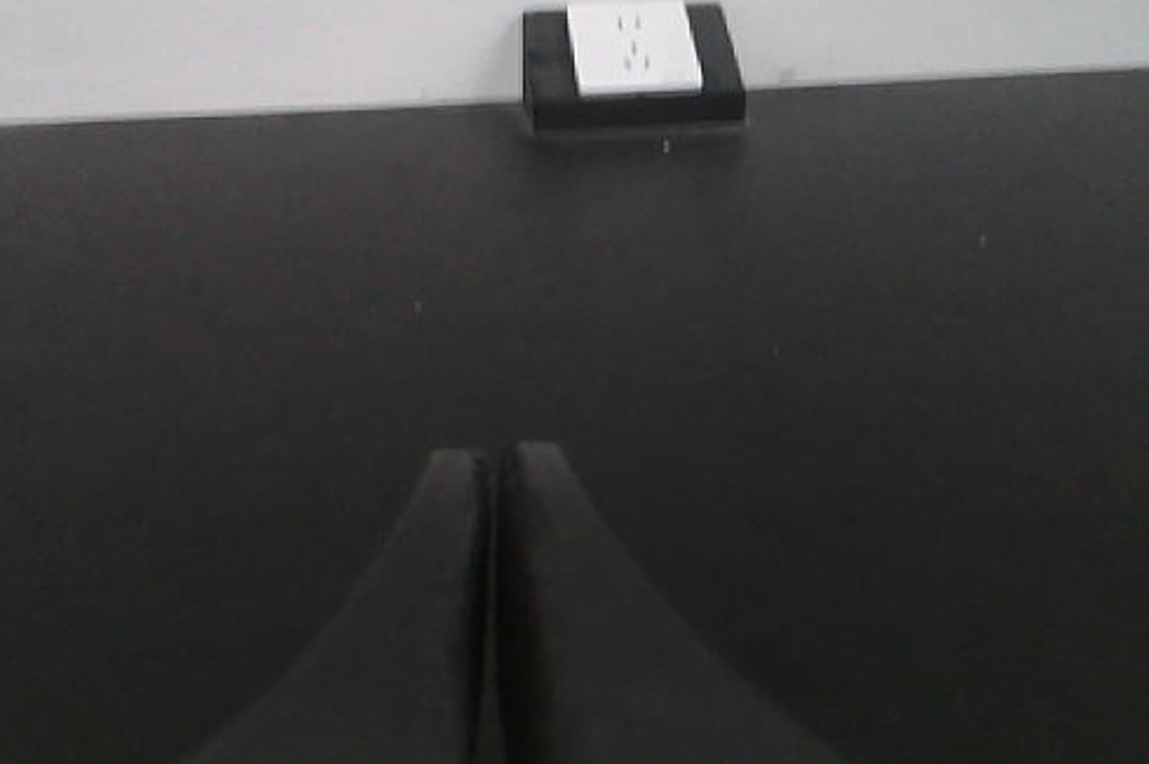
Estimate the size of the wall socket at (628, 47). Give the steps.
Actual size ~ 8.7 cm
Endpoints: (572, 50), (694, 44)
Apparent size = sqrt((694 - 572)**2 + (50 - 44)**2) = 122 px
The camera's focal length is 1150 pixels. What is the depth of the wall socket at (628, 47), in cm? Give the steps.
Distance from the camera = focal length * actual size / apparent size = 1150 * 8.7 / 122 = 82.0 cm
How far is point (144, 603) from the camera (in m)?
0.35
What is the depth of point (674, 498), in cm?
39.3
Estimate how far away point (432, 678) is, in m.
0.07
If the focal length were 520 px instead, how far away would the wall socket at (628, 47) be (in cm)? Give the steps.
Distance from the camera = focal length * actual size / apparent size = 520 * 8.7 / 122 = 37.1 cm
